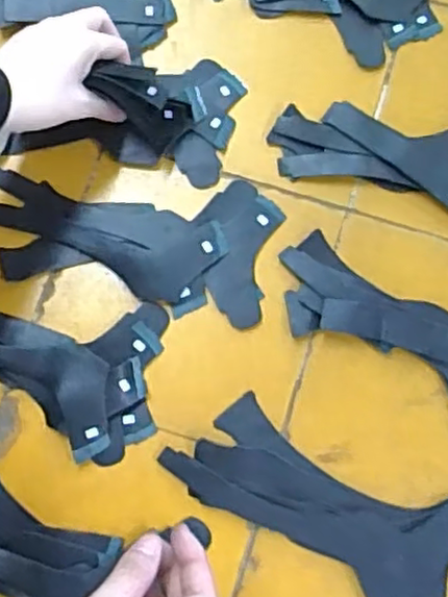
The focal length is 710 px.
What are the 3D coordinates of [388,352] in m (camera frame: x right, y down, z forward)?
(0.121, 0.039, 0.523)

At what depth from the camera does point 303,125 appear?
548mm

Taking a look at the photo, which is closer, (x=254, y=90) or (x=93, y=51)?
(x=93, y=51)

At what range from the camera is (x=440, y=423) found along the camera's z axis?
0.517 m

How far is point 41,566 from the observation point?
0.491 meters

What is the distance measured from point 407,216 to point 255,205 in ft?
0.386

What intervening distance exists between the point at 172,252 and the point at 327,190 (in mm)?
130

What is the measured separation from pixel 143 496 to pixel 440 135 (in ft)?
1.147

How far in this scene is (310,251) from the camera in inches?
20.89

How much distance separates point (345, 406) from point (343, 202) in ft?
0.507

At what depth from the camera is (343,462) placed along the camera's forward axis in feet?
1.674

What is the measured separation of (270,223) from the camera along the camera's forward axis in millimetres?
540

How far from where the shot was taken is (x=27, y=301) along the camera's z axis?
53.9 centimetres

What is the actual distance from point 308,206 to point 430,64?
16.0cm

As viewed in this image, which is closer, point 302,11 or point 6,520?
point 6,520

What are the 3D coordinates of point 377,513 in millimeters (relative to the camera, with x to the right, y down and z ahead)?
(106, 147, 500)

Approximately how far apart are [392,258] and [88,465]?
0.269 meters

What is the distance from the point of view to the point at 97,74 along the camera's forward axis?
48.7cm

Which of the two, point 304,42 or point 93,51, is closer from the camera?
point 93,51

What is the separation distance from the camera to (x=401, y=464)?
1.674ft

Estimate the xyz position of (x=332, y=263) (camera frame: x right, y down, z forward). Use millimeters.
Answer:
(81, -27, 525)
